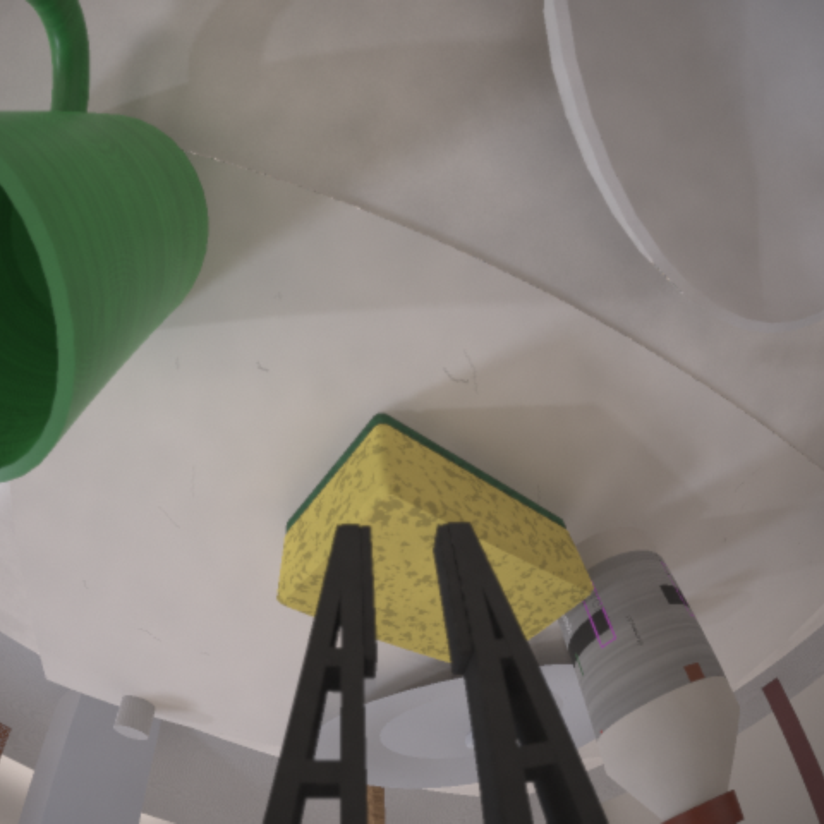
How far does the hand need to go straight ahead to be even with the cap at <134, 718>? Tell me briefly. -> About 4.8 centimetres along the axis.
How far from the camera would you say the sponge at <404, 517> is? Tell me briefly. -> Approximately 13.0 centimetres.
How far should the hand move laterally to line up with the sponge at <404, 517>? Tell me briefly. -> Roughly 0.5 centimetres to the right.
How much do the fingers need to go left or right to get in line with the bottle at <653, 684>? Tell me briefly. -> Just about 9.5 centimetres to the right.
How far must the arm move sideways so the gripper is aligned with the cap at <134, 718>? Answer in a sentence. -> That's 15.4 centimetres to the left.
